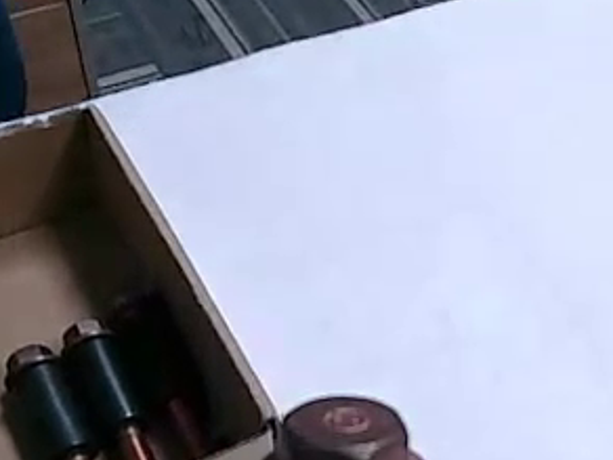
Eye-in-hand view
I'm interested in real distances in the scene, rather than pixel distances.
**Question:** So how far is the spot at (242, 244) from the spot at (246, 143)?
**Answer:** Roughly 5.6cm in a straight line.

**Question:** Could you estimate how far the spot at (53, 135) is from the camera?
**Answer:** I'd estimate 36.0cm.

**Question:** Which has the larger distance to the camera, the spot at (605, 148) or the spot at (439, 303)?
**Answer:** That's the spot at (605, 148).

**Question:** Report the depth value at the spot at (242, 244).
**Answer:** Roughly 38.6cm from the viewpoint.

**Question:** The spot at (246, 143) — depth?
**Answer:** Roughly 42.2cm.

